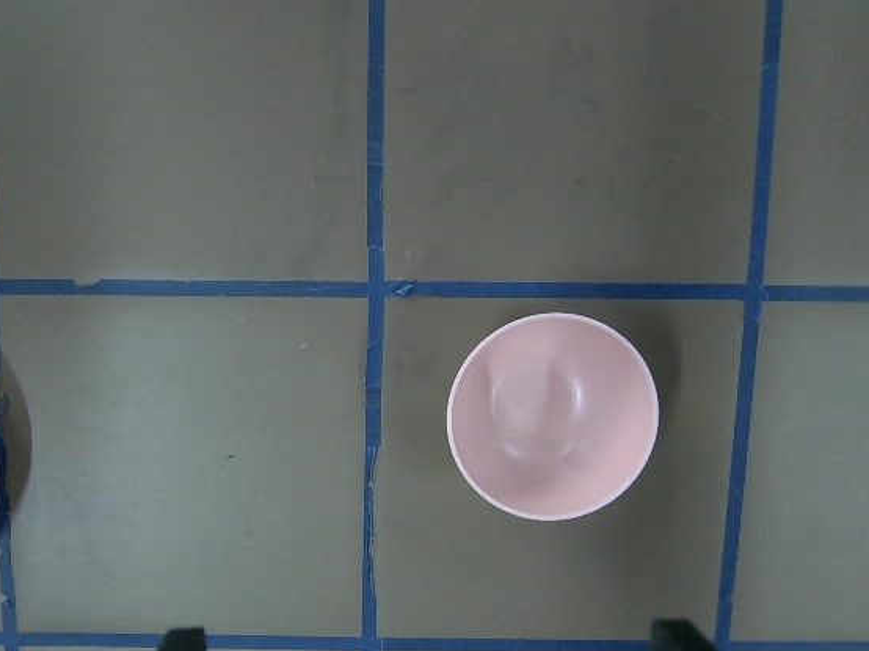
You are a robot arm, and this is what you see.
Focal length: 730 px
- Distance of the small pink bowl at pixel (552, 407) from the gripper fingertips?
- 317mm, roughly.
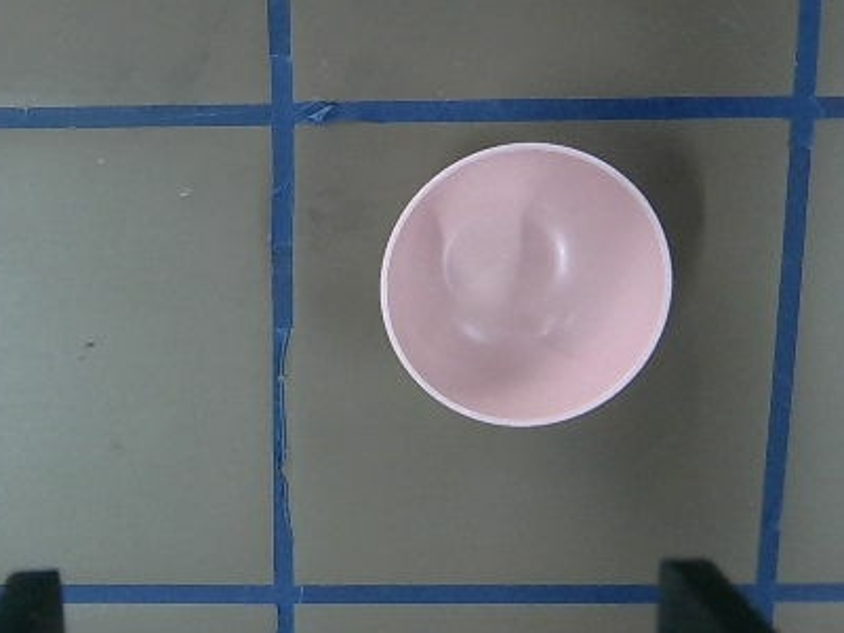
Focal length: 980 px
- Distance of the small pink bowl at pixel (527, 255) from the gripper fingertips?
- 308mm, roughly.
